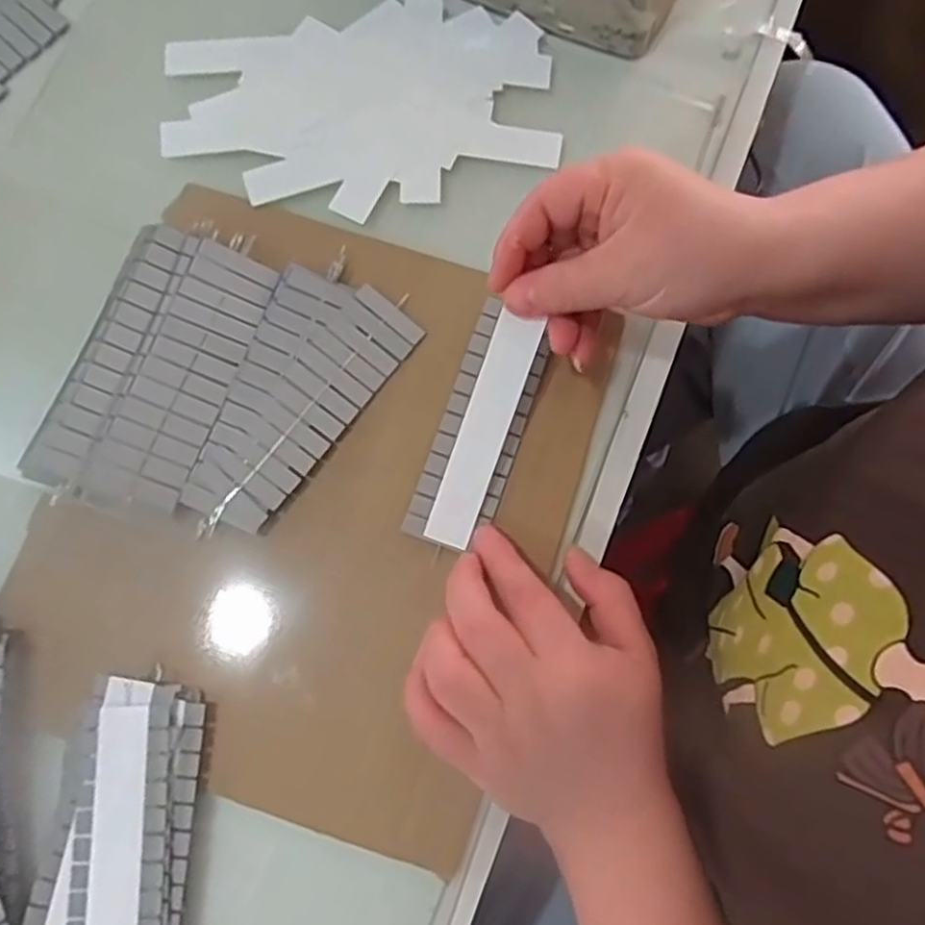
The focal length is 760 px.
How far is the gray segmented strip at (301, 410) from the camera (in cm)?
36.5
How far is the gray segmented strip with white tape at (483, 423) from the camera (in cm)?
36.9
